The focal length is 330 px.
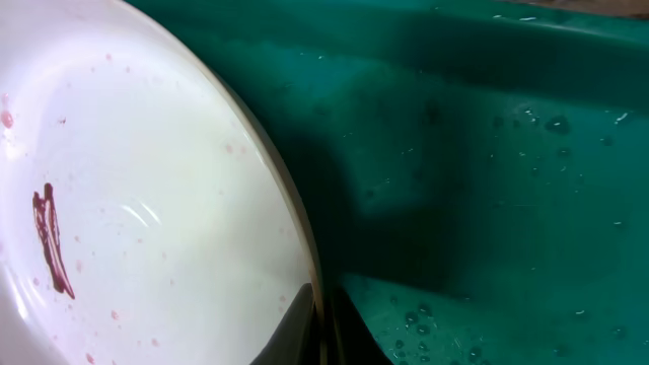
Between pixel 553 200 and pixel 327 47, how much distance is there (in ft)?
0.25

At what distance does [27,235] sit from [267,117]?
0.12m

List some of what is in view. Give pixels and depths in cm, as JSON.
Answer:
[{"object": "plate", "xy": [132, 203], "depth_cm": 11.2}, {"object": "wet tray", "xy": [487, 183], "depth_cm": 9.2}]

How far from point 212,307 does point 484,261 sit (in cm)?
8.7

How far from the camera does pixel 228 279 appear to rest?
0.341 ft

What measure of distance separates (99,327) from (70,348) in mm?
29

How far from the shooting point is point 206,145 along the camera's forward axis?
9.8 cm

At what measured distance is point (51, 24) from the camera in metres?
0.11

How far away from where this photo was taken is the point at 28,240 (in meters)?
0.14

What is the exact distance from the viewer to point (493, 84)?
0.288ft

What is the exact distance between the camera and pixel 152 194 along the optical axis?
0.11m

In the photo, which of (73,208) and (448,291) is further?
(73,208)

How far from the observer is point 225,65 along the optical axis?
11.1 centimetres

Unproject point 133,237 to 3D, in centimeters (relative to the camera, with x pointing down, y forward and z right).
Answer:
(2.0, 11.5, -6.6)

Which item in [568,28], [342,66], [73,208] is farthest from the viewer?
[73,208]

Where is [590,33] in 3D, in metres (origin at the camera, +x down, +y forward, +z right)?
(-0.034, 0.076, 0.063)

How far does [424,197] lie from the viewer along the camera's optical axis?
0.322 feet

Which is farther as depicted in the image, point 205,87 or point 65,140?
point 65,140
